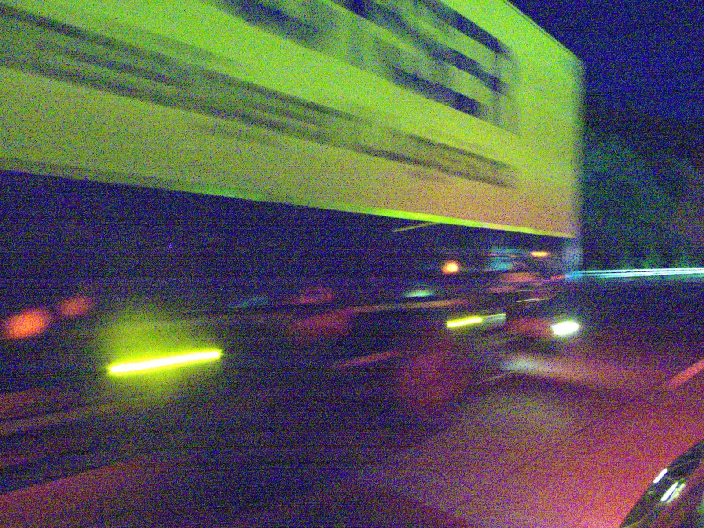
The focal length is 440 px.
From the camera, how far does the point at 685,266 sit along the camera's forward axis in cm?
4715

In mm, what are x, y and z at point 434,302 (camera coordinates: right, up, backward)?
(849, -391, -4638)

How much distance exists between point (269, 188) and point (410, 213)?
1250mm

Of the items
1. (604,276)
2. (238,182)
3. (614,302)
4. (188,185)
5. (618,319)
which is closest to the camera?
(188,185)

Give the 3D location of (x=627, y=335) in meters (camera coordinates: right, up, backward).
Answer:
(5.47, -1.38, -9.15)

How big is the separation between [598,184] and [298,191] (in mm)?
55863

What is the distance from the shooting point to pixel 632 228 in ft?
159

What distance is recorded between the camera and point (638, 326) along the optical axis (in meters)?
10.4

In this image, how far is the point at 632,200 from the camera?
169 feet

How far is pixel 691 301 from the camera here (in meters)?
17.4

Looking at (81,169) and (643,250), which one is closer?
(81,169)

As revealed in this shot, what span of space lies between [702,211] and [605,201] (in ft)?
131

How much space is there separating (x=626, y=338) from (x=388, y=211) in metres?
7.86

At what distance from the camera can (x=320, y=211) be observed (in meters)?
2.72

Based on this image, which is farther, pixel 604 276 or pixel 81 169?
pixel 604 276

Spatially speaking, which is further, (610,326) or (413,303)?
(610,326)

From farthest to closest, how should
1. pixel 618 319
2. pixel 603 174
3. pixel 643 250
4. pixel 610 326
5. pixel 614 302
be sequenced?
pixel 603 174 → pixel 643 250 → pixel 614 302 → pixel 618 319 → pixel 610 326

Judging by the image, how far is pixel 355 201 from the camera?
9.25 ft

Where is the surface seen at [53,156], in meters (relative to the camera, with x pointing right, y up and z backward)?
(-1.19, 0.41, -1.66)

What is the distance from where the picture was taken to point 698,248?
193ft

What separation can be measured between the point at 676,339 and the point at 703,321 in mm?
3663

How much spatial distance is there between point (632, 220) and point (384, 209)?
189 feet

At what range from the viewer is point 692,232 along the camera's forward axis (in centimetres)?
6455
